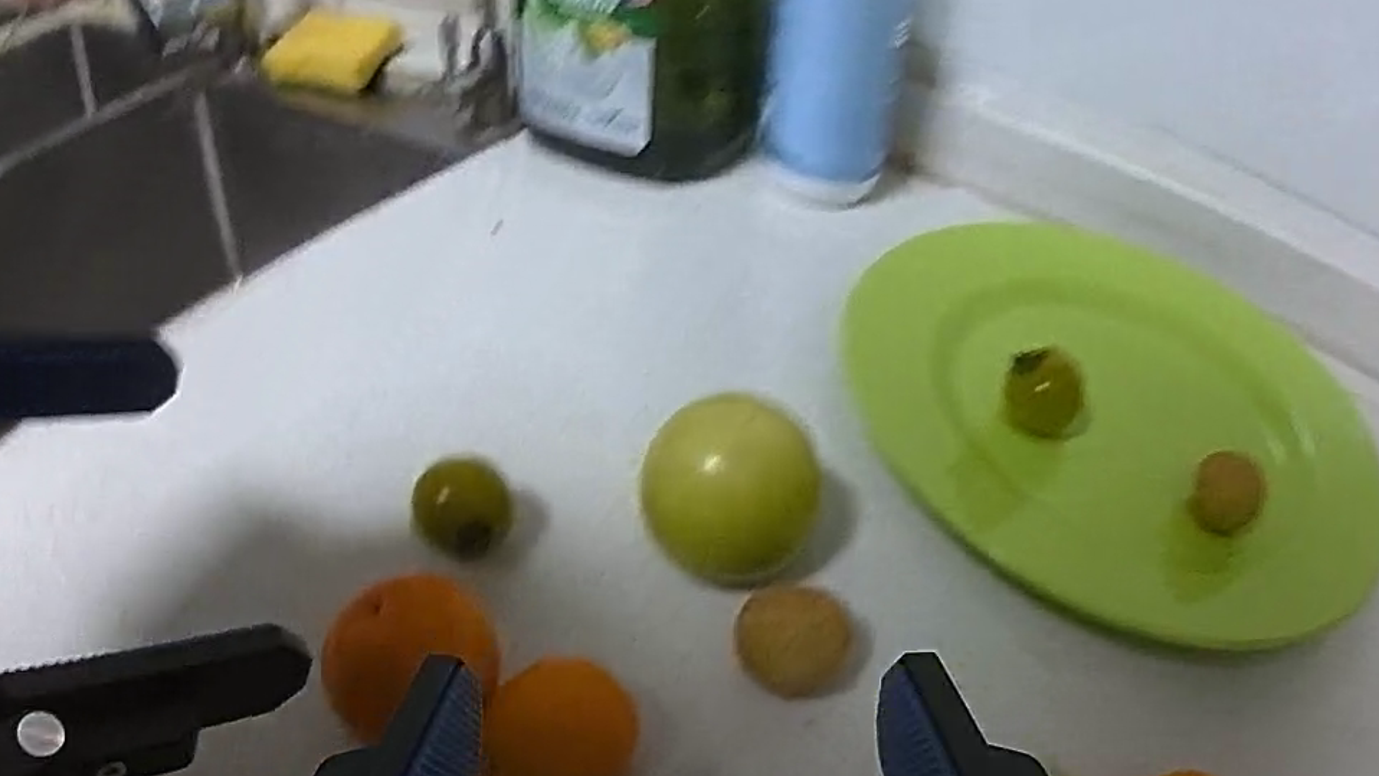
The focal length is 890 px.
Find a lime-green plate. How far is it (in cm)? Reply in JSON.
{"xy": [1086, 517], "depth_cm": 25.9}
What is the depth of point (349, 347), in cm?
31.0
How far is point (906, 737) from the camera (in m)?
0.11
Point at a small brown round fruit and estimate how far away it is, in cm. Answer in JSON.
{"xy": [790, 634], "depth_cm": 20.4}
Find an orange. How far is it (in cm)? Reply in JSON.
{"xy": [406, 621], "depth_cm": 18.5}
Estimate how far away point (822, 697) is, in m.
0.22
